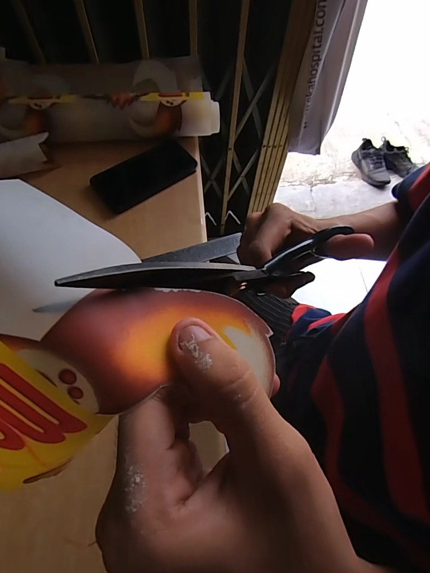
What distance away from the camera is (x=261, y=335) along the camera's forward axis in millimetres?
129

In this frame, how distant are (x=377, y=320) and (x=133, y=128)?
43.9 cm

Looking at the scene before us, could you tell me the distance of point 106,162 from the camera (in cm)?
50.6

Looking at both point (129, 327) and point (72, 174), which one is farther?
point (72, 174)

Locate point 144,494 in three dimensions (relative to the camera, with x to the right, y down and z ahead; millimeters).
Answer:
(-20, 58, 91)

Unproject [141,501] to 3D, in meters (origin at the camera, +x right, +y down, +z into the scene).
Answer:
(-0.020, 0.060, 0.090)

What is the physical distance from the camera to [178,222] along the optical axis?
470mm

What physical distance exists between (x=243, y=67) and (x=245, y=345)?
2.718ft

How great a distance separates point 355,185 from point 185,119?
1.268 m

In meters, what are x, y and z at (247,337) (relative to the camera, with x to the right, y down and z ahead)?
(0.013, 0.020, 0.126)

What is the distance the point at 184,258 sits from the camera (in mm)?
445

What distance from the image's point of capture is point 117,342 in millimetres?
103

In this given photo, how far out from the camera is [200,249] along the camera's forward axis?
0.447 m

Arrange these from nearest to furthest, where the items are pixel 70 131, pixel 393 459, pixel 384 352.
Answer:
pixel 393 459, pixel 384 352, pixel 70 131

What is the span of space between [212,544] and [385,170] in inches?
69.64

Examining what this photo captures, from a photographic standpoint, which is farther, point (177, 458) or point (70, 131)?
point (70, 131)

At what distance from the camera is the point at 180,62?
22.59 inches

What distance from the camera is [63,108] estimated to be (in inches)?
18.74

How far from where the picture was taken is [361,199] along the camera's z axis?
1487mm

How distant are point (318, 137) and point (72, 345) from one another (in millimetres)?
812

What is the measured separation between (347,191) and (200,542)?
1627 millimetres

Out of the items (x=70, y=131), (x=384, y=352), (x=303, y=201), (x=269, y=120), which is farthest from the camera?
(x=303, y=201)

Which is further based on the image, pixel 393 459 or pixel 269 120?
pixel 269 120
